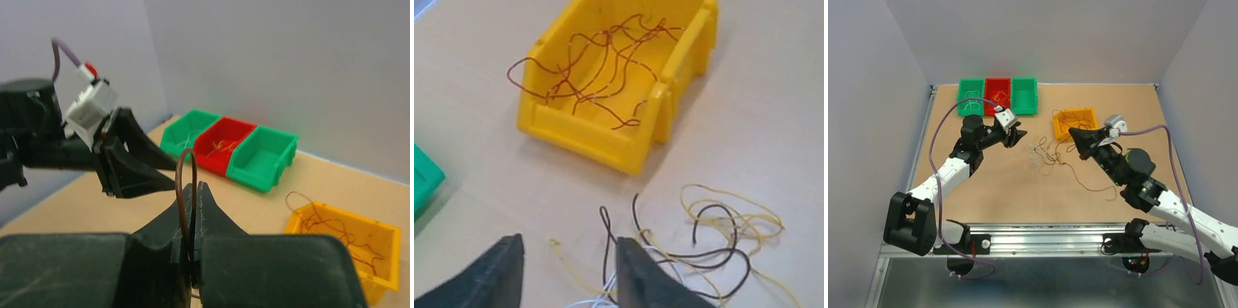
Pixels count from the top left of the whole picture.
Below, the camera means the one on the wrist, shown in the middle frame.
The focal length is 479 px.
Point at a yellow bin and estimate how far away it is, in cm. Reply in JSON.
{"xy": [584, 131], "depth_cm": 39.2}
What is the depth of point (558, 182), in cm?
41.7
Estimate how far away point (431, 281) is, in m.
0.384
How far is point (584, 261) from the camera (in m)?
0.376
